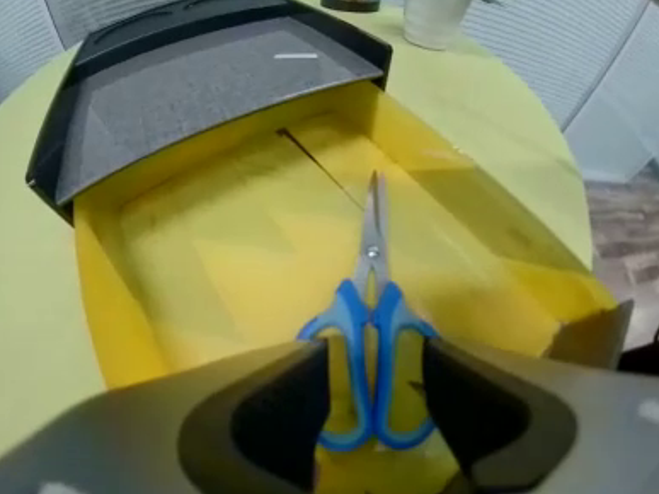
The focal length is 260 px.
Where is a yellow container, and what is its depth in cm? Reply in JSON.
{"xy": [212, 247], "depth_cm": 13.4}
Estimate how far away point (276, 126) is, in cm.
18.5
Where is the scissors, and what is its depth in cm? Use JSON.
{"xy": [348, 314], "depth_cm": 12.0}
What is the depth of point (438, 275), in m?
0.145
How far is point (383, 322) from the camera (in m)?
0.121
